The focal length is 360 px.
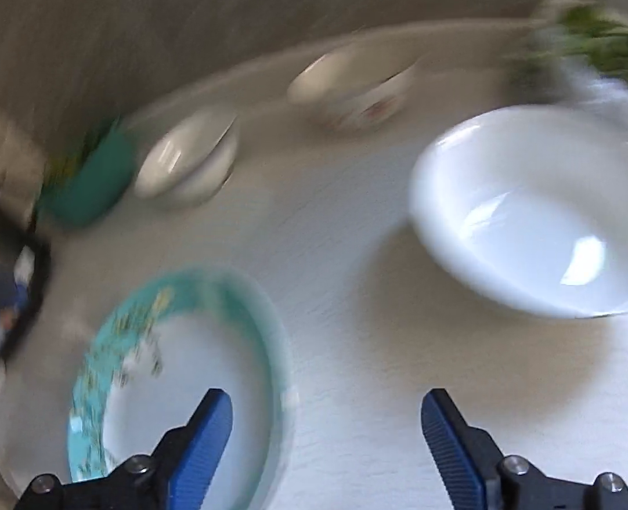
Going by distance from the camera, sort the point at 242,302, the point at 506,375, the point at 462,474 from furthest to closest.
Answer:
the point at 242,302 → the point at 506,375 → the point at 462,474

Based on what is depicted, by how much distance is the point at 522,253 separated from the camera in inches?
8.19

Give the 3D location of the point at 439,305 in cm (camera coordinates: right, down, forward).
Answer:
(8.6, 3.3, 23.2)

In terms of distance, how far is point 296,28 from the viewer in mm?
356

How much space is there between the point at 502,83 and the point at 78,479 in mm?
573

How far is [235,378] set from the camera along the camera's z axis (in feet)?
0.812

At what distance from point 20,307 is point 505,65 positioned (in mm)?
719

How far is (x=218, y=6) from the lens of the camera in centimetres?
34.1

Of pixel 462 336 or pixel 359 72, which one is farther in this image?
pixel 359 72

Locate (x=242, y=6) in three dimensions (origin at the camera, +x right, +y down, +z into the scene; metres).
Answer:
(-0.084, -0.296, 0.339)

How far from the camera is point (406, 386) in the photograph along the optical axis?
0.206m

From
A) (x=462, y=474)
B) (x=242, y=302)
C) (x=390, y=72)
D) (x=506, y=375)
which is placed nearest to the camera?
(x=462, y=474)

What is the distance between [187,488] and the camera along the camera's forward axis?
0.214 ft

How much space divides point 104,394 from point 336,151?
33.3 centimetres

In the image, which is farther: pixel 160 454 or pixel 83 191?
pixel 83 191

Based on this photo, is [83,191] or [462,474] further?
[83,191]

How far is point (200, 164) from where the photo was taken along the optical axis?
367 millimetres

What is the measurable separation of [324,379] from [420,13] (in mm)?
371

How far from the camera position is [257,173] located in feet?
1.262

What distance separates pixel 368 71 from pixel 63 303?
0.515 meters

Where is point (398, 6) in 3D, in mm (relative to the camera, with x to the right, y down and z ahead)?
(86, -271, 307)

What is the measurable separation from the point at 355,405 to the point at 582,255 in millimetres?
185

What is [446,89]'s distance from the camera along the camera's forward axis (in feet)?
1.155
